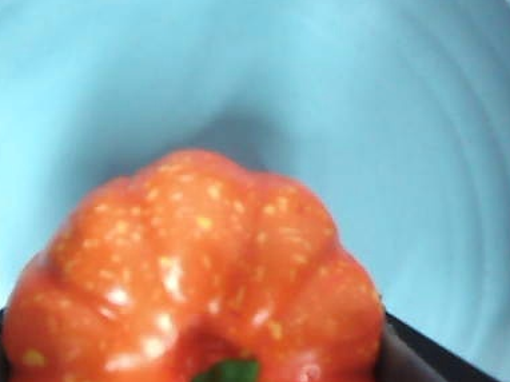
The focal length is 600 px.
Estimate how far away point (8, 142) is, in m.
0.156
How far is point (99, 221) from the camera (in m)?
0.106
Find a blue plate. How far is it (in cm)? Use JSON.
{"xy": [24, 87], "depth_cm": 15.5}
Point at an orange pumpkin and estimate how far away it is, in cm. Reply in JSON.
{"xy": [190, 289], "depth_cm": 10.1}
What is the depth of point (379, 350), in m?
0.116
